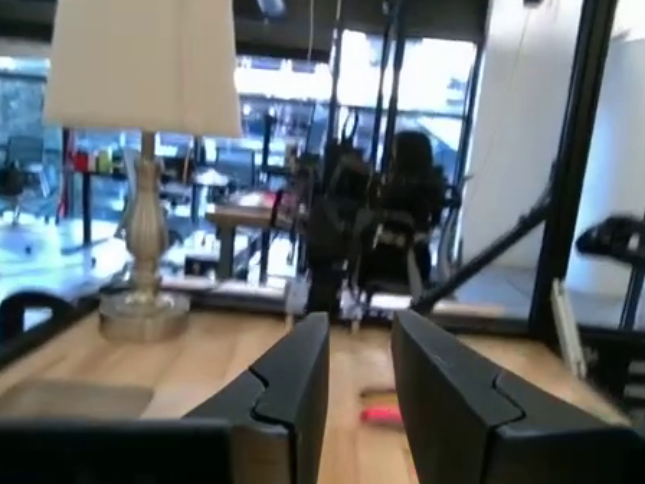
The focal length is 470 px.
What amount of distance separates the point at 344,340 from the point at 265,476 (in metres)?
0.669

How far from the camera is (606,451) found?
0.037 metres

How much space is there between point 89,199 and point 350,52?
2.774 m

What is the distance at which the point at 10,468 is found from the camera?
35 mm

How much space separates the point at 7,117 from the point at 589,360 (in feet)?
16.814

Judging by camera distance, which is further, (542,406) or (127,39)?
(127,39)

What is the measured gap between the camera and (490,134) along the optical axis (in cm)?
393.5

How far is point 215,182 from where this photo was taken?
4.030 metres

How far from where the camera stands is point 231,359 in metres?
0.600

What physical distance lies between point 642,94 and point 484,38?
123.1 centimetres

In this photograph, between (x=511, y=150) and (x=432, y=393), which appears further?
(x=511, y=150)

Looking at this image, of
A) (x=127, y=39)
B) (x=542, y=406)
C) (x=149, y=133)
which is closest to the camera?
(x=542, y=406)

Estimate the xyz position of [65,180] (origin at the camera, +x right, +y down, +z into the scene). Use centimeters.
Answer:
(-243.3, -57.8, 439.6)

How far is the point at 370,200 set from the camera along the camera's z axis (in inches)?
24.49

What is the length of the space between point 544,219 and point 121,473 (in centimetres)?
80.7

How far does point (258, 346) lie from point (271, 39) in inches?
141.74

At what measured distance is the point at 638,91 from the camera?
11.278 feet

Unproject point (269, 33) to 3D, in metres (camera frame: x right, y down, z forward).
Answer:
(-0.421, -1.665, 3.759)

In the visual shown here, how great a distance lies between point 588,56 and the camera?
27.60 inches

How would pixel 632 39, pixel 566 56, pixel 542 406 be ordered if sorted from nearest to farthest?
pixel 542 406 < pixel 632 39 < pixel 566 56

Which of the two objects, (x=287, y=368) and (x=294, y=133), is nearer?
(x=287, y=368)

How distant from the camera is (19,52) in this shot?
4211 millimetres

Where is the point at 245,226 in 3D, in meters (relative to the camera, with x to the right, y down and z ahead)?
(-0.348, -0.067, 2.109)
